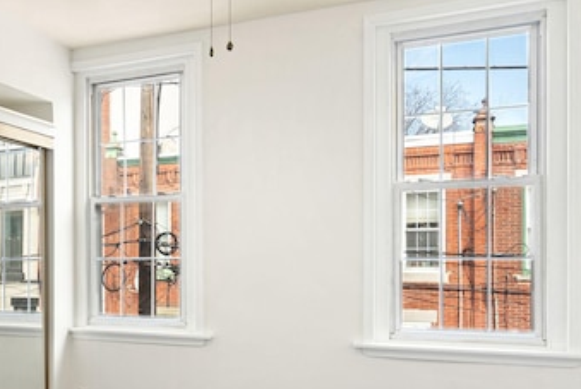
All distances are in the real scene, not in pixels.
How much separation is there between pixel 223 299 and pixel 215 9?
1817 millimetres

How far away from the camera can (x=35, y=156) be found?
3.87 meters

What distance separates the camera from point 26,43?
3.78m

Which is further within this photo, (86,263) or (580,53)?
(86,263)

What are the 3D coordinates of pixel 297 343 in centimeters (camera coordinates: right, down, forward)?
(4, 93, 371)

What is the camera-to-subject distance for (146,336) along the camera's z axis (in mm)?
3959

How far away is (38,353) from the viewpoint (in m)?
3.80

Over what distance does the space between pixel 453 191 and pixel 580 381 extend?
1.20 m

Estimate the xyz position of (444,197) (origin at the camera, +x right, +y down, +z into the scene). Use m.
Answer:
(0.88, 0.03, 3.64)

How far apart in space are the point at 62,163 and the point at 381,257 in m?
2.26

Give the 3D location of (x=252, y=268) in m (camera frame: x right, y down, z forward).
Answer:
(-0.25, 0.48, 3.84)

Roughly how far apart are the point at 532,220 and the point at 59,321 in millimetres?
3044

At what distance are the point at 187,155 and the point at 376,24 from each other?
1422 mm

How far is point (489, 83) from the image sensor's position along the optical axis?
3.65 metres

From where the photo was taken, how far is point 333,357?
3639 mm

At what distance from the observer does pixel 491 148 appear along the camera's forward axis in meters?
3.61

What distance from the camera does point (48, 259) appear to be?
3939mm

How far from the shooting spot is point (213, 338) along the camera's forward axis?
386cm

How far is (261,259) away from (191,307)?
23.2 inches
